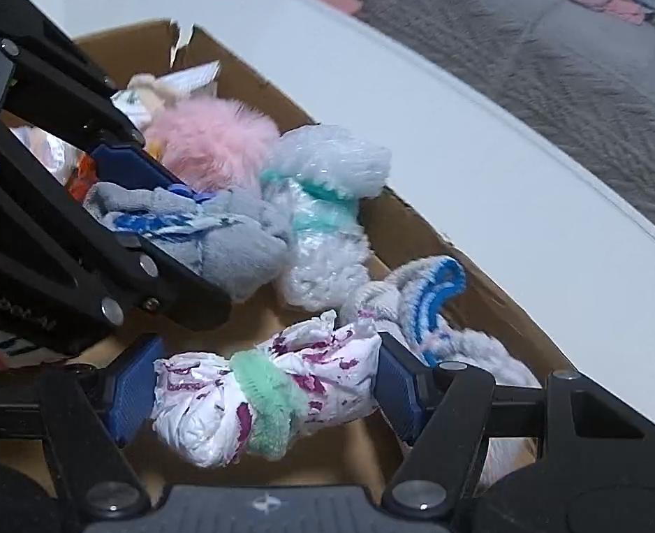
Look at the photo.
Guess how far point <602, 6> is from the lens.
=> Approximately 1049 mm
Need the farther of point <295, 13> and point <167, 427> from the camera.
=> Point <295, 13>
What depth does the camera see point <276, 318> at?
=> Approximately 223 mm
What's the z-distance of point <407, 382> from the camera?
=> Approximately 113 mm
what depth is point <599, 140> at
=> Approximately 934 mm
What is the depth value of point <613, 61>?
=> Approximately 877 mm
How far is it from point <295, 13> over to point <602, 6>?
=> Approximately 1030 mm
